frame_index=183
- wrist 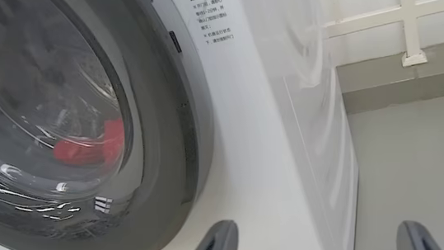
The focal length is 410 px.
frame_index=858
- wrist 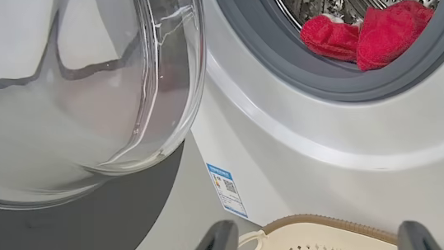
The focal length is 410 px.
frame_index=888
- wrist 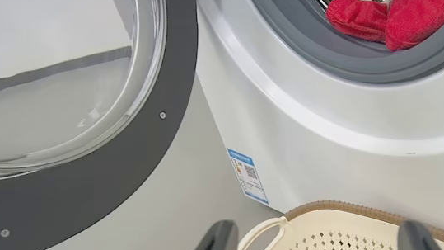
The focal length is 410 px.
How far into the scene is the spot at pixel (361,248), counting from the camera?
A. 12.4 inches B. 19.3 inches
B
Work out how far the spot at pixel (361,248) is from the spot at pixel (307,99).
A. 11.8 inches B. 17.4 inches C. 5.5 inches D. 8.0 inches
D
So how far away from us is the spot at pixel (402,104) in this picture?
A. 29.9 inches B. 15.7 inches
B
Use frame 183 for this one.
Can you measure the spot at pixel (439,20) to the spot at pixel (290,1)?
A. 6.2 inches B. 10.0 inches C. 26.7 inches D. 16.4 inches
C
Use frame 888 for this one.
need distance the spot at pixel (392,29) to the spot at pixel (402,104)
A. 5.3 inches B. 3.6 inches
B
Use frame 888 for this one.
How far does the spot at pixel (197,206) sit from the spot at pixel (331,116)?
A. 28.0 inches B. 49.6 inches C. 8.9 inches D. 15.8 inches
D
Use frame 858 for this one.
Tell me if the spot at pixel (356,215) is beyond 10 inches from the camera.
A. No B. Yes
B
